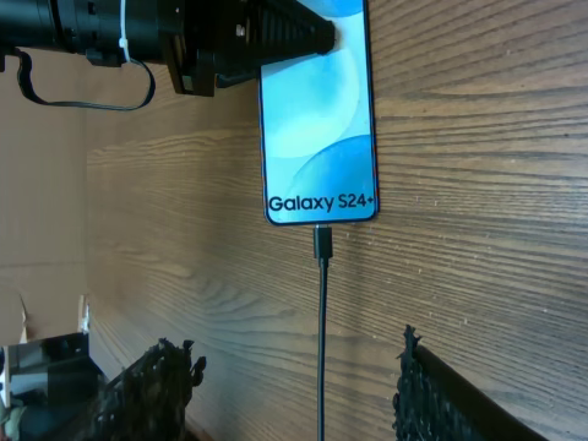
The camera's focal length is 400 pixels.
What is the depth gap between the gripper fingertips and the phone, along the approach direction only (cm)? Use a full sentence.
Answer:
The gripper's remaining advance to be level with the phone is 20.4 cm.
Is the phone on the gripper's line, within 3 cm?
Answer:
No.
